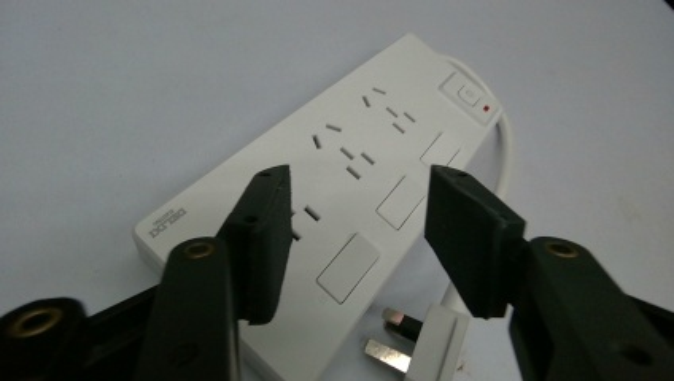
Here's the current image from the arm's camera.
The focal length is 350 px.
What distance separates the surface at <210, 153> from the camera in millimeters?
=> 179 millimeters.
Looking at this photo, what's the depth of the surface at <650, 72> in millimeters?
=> 409 millimeters.
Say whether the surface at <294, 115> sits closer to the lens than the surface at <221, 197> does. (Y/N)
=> N.
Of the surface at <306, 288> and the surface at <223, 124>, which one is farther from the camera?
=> The surface at <223, 124>.
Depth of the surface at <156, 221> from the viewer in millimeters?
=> 130 millimeters.
